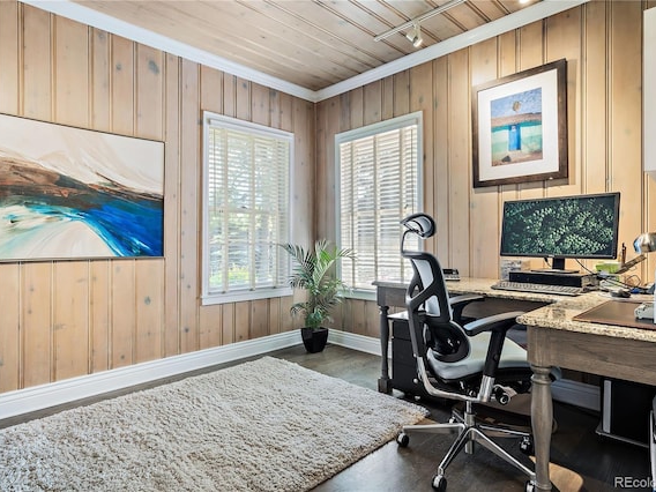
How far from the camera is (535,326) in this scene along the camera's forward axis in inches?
59.1

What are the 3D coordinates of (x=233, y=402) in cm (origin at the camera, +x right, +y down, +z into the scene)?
(-63, 104, 263)

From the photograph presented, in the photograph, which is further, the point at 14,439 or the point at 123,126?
the point at 123,126

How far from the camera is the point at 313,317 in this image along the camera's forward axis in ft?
12.8

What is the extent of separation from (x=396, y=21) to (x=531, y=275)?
6.90ft

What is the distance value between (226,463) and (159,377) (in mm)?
1603

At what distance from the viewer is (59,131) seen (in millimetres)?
2740

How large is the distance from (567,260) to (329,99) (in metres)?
2.86

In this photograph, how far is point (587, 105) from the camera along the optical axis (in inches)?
105

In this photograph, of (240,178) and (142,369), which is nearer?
(142,369)

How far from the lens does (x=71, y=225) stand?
279 cm

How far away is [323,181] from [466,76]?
1772 mm

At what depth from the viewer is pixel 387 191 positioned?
3.81 meters

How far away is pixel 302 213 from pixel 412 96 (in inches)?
64.2

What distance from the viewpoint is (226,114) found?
3.72 metres

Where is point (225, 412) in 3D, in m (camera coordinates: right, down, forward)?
(-0.64, 1.04, 2.47)

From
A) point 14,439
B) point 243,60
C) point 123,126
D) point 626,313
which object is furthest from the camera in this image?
point 243,60

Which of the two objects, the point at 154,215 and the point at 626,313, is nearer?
the point at 626,313

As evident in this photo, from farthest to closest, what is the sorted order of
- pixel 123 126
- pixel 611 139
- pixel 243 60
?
pixel 243 60
pixel 123 126
pixel 611 139

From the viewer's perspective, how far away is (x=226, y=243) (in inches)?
146

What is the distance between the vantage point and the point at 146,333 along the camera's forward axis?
10.5 ft

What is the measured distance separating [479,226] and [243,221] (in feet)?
7.01

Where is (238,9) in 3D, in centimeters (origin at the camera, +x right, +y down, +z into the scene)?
(-65, -171, 286)
